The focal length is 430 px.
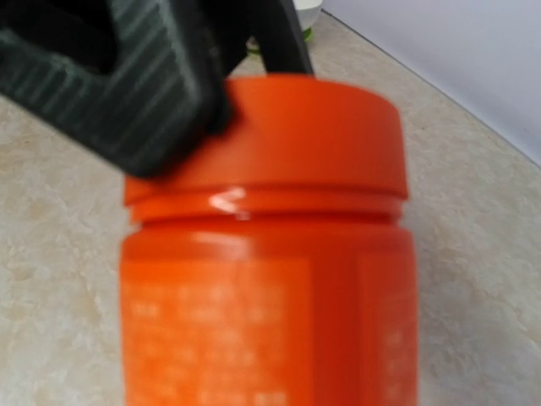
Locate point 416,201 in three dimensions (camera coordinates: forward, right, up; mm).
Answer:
(425, 153, 1)

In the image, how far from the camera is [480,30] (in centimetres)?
53.3

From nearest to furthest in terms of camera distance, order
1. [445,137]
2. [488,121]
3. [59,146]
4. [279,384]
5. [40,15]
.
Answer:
[279,384]
[40,15]
[59,146]
[445,137]
[488,121]

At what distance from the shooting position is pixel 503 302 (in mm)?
349

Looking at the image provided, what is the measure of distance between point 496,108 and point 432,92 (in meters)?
0.094

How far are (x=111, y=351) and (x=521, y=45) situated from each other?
0.574m

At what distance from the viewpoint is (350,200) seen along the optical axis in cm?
6.3

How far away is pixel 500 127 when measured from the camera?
55.1cm

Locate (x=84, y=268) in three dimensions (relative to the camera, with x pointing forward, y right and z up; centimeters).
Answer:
(33.7, -15.0, -5.4)

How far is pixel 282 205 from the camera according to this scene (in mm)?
59

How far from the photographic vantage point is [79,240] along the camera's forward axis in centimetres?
35.5

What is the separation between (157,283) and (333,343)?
0.026 metres

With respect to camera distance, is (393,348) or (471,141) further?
(471,141)

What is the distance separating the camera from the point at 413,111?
541 mm

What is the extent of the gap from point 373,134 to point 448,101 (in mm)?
573

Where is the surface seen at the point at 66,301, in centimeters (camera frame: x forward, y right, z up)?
(31.4, -15.6, -7.7)

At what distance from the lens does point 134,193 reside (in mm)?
67

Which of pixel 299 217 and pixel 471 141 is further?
pixel 471 141

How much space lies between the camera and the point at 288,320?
5.5 cm

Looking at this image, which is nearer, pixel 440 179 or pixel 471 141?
pixel 440 179

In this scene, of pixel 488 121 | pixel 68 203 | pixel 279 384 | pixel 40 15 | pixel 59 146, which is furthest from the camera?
pixel 488 121

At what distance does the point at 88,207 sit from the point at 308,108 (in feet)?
1.196
